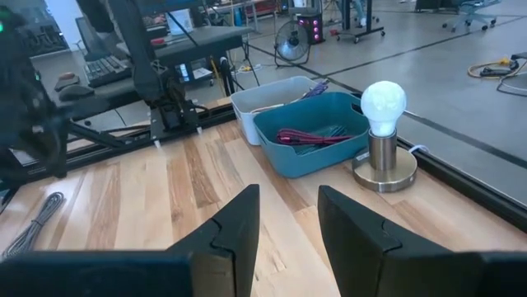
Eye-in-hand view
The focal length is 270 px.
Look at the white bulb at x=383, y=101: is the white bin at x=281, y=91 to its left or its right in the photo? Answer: left
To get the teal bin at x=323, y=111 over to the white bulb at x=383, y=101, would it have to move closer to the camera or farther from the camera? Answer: closer
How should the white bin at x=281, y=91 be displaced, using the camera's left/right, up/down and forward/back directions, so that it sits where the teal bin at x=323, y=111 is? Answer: 8.1 cm right, 6.3 cm down, 10.3 cm back
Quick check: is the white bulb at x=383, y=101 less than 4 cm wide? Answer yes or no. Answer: no
